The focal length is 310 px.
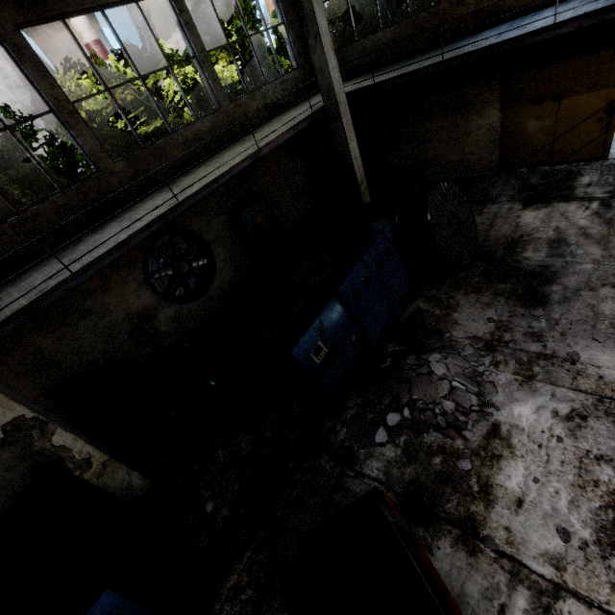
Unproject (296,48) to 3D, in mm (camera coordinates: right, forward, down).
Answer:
(-392, 10914, -9192)

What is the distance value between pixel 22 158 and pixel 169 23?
81266mm

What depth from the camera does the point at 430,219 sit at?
6531 mm

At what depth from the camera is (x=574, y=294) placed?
20.1 ft

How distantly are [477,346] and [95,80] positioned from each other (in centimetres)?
1599

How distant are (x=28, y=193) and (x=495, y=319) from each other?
23.6 metres

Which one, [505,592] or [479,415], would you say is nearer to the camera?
[505,592]

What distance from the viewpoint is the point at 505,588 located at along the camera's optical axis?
361 centimetres

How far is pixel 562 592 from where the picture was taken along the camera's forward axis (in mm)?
3443

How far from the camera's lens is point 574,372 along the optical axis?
508 centimetres

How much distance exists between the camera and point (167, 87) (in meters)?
12.7

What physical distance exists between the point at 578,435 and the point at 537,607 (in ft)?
7.37

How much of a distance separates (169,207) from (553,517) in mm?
7819

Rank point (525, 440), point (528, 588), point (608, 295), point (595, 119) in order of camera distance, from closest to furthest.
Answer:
point (528, 588), point (525, 440), point (608, 295), point (595, 119)

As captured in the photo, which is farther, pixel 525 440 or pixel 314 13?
pixel 314 13

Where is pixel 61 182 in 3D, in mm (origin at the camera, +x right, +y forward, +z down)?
(-13835, 17328, -7067)

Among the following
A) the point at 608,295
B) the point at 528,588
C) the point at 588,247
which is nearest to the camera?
the point at 528,588

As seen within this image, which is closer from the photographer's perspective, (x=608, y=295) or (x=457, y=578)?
(x=457, y=578)

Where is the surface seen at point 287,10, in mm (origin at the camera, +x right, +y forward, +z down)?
(-665, 10375, -10035)

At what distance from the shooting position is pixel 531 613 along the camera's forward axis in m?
3.41

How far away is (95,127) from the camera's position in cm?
1258

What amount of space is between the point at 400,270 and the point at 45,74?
27.6ft

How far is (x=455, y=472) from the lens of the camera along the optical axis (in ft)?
15.2
